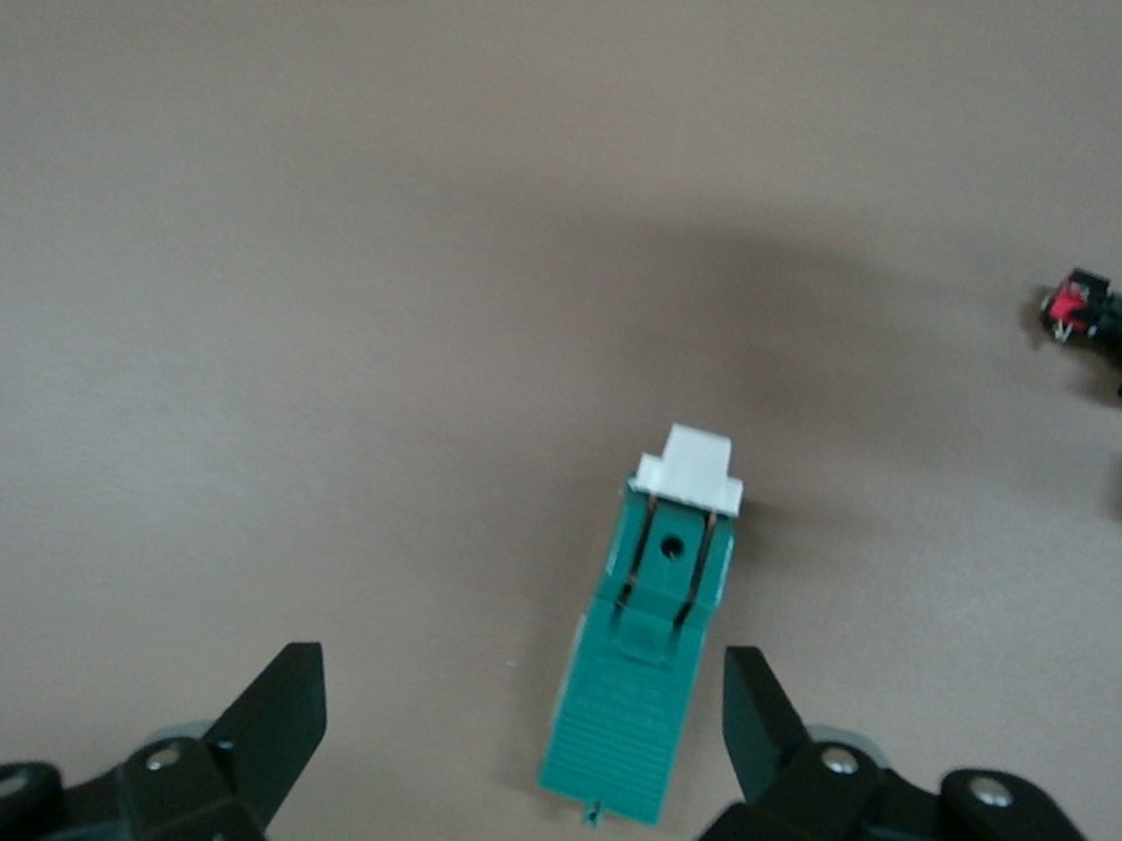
Question: Would you mind estimating how wide the switch is? Use mm.
Answer: 43 millimetres

Question: The switch — depth? Use mm.
Answer: 238 millimetres

Question: Whats the length of the switch
Use mm.
Answer: 134 millimetres

